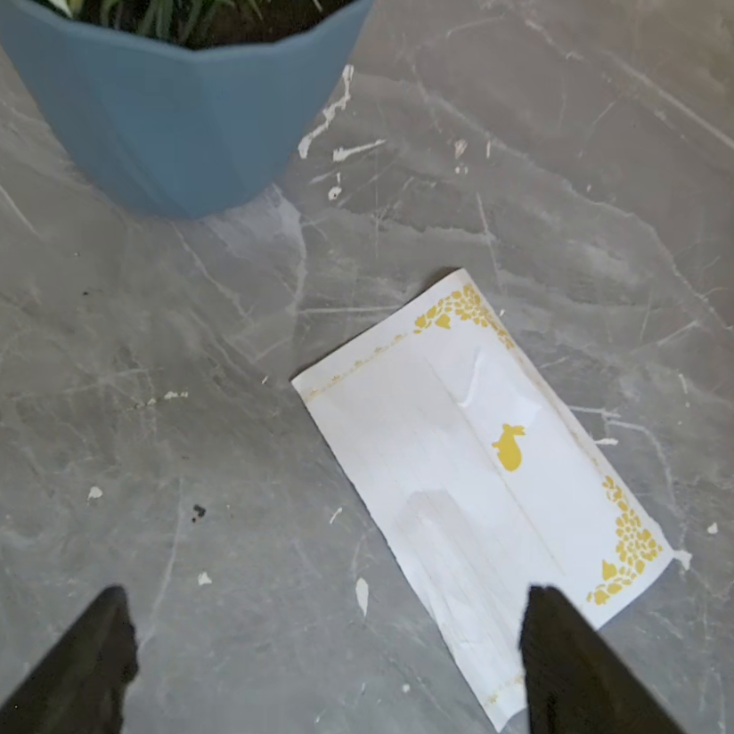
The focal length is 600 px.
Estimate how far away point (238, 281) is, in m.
0.256
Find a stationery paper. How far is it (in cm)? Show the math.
Location: (503, 508)
Endpoints: (394, 555), (583, 430)
Apparent size = √((583 − 394)² + (555 − 430)²) = 227 px
Physical size ≈ 9.7 cm
Distance = focal length × physical size ÷ apparent size = 600 × 9.7 ÷ 227 = 25.6 cm
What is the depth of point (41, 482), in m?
0.214
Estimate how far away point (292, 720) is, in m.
0.205
